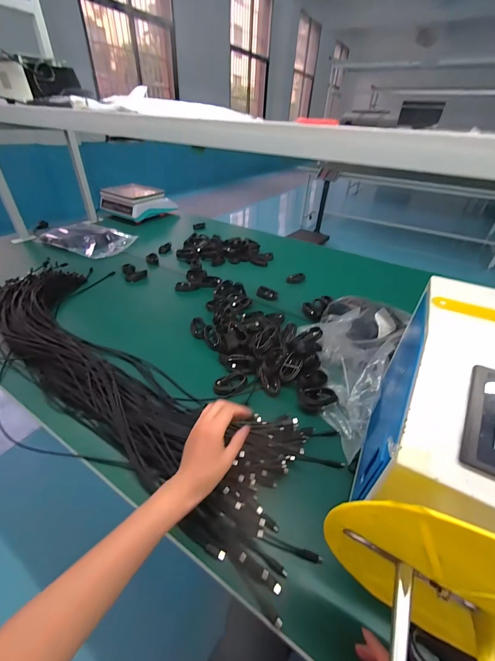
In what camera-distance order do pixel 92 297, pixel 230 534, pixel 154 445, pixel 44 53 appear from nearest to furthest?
1. pixel 230 534
2. pixel 154 445
3. pixel 92 297
4. pixel 44 53

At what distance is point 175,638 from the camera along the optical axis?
51.4 cm

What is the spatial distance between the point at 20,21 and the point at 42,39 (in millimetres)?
71

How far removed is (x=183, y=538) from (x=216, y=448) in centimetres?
14.6

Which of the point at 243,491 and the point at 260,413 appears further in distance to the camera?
the point at 260,413

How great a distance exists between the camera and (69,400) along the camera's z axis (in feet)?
1.789

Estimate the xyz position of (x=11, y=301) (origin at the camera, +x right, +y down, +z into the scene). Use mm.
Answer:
(-631, -77, 733)

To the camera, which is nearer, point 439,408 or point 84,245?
point 439,408

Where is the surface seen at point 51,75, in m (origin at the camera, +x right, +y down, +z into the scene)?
(-0.607, -0.787, 0.848)

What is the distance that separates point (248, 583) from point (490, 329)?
0.427 metres

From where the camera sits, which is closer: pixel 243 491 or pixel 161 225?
pixel 243 491

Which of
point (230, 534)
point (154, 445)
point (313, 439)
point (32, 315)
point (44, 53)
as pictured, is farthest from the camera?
point (44, 53)

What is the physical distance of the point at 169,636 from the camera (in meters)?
0.511

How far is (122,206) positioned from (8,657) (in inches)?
60.31

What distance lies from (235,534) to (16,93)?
4.337 feet

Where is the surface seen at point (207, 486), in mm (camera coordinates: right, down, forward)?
(-49, 192, 339)

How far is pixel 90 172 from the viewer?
2.237 m

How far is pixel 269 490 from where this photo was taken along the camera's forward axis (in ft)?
1.421

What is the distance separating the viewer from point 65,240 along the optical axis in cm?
108.4

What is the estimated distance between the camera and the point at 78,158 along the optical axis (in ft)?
3.849

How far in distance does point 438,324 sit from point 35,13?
1524 mm

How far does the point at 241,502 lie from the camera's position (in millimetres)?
414

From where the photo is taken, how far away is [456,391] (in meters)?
0.269
